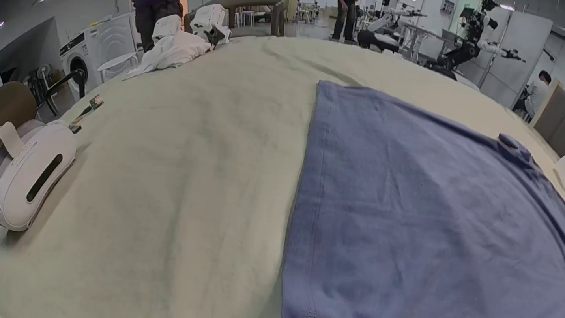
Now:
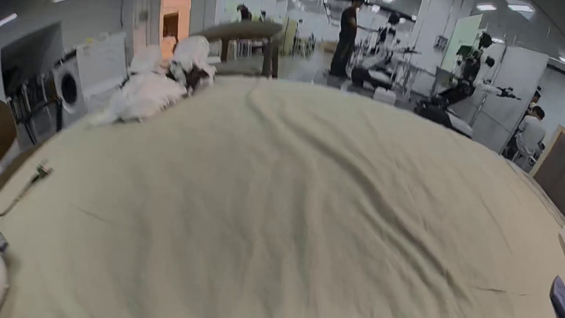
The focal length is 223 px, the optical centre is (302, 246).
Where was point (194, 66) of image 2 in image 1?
[213, 28]
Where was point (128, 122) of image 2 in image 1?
[164, 69]
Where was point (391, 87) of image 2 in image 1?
[398, 49]
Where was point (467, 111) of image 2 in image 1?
[475, 73]
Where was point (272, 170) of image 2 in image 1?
[292, 79]
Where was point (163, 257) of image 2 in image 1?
[222, 112]
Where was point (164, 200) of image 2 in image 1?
[216, 93]
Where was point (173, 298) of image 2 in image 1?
[231, 125]
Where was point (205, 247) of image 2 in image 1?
[251, 106]
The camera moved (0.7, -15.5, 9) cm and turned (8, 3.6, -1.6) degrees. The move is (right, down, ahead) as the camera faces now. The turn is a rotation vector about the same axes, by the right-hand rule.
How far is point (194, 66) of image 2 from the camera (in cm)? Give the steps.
Same point in image 1: (213, 28)
Lens distortion: too large to triangulate
Estimated depth ≈ 48.0 cm
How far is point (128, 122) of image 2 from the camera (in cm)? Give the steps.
Same point in image 1: (164, 69)
Lens distortion: too large to triangulate
Estimated depth ≈ 35.8 cm
